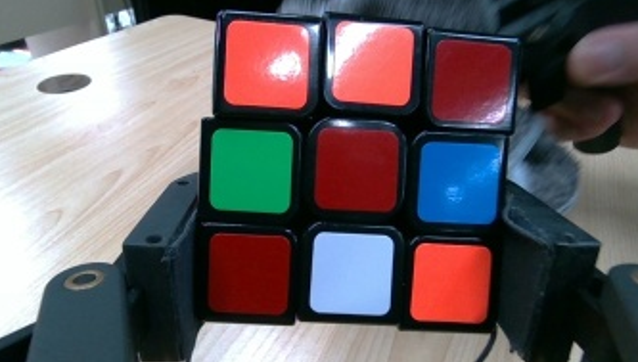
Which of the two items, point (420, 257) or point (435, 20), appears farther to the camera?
point (435, 20)

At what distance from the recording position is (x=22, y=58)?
1729 mm

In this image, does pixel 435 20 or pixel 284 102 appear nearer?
pixel 284 102

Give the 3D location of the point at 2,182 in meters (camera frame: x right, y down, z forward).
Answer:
(-0.212, 0.001, 0.264)

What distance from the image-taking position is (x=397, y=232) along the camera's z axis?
84 mm

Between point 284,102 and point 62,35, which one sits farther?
point 62,35

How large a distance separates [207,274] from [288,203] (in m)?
0.022

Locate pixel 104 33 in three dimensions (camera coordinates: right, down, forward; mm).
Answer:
(-868, -598, 1636)

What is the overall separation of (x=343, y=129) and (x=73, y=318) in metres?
0.058

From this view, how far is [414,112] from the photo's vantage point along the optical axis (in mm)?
85

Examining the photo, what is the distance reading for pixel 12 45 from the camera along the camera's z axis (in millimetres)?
1736

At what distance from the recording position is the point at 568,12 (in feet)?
0.597

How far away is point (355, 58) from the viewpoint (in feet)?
0.275

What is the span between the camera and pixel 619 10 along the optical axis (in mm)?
179

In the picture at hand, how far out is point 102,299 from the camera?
63 mm

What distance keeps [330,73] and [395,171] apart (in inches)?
0.93
